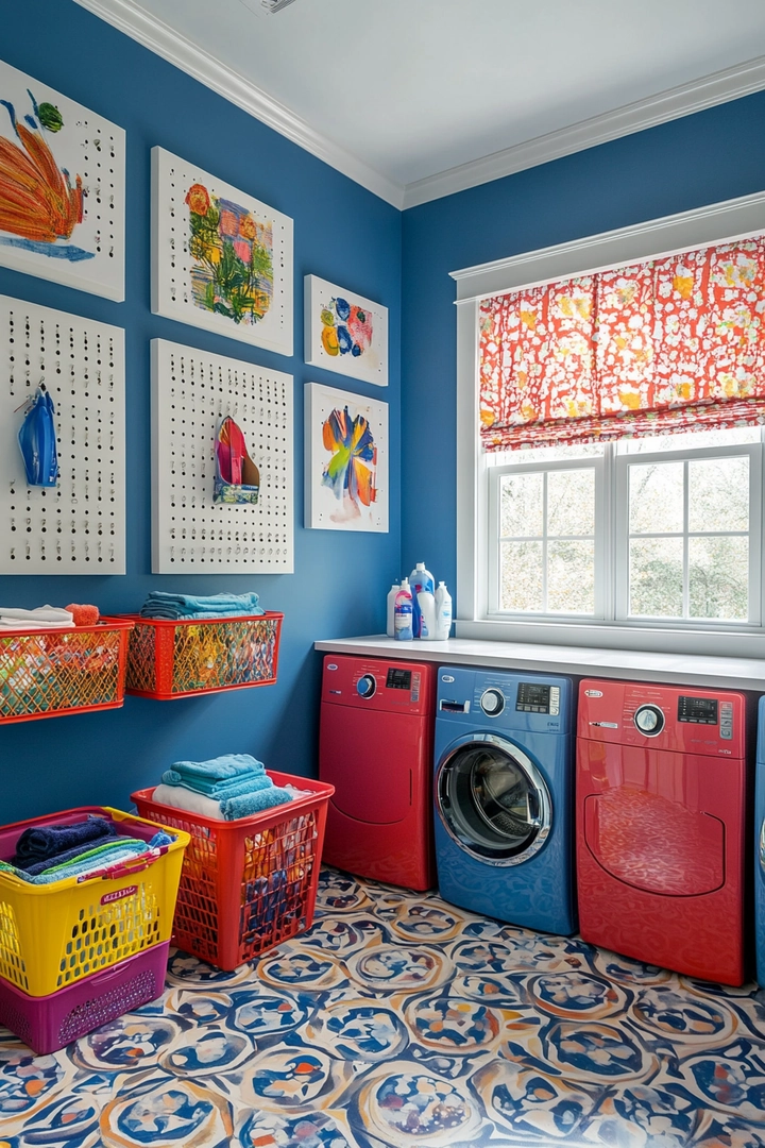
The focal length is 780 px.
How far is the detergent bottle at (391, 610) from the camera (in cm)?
335.5
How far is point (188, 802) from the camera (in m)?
2.318
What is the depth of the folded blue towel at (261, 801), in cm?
230.5
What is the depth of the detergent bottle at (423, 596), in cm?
336.3
